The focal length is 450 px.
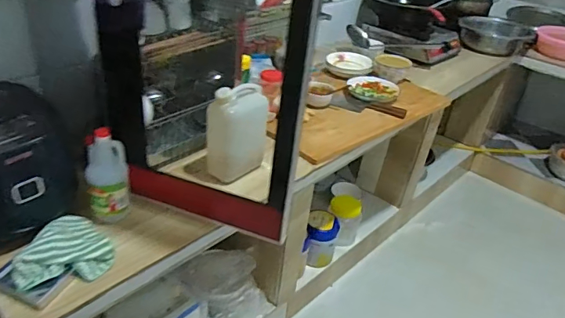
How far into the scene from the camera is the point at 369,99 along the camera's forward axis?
148.1 centimetres

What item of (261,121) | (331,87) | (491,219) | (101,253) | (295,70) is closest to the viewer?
(295,70)

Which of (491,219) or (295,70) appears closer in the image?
(295,70)

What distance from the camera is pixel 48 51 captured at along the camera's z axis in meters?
1.15

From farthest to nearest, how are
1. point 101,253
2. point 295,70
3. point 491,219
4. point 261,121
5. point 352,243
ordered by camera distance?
point 491,219
point 352,243
point 261,121
point 101,253
point 295,70

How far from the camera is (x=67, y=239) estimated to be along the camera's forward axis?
0.84m

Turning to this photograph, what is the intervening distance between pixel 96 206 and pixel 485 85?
5.859 feet

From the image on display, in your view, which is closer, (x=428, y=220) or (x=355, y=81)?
(x=355, y=81)

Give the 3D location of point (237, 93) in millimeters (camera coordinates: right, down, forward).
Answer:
(-104, -147, 1005)

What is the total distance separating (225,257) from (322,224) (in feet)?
1.25

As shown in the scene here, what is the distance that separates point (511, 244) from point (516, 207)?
0.16 metres

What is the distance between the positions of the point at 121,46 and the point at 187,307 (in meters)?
0.68

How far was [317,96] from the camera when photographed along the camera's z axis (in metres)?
1.42

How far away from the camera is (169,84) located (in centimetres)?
131.9

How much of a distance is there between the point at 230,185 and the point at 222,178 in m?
0.03

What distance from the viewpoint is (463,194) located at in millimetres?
2126

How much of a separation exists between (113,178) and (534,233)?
187.1cm

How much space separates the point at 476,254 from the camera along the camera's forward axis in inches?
83.11

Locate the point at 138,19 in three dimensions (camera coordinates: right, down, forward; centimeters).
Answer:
(-26.2, -25.2, 79.6)

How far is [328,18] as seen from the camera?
1.71 metres

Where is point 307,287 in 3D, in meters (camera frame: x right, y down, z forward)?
(0.085, 0.456, 1.601)

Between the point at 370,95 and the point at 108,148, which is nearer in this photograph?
the point at 108,148

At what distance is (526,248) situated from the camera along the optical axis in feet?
6.78
